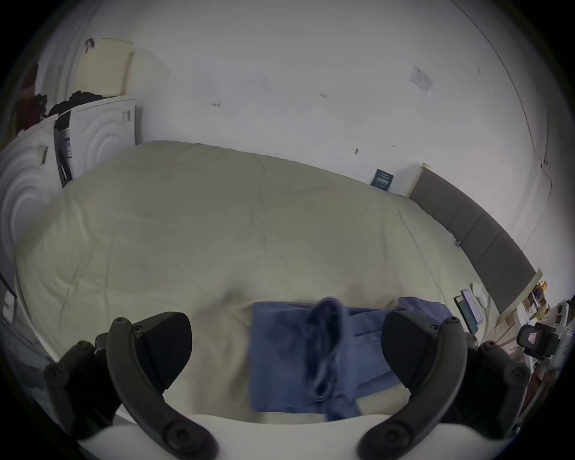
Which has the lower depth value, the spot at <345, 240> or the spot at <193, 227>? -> the spot at <193, 227>
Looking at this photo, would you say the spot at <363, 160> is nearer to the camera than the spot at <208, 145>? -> no
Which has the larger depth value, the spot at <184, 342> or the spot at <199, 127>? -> the spot at <199, 127>
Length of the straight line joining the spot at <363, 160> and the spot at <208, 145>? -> approximately 1.060 meters
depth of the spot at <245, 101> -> approximately 0.835 meters
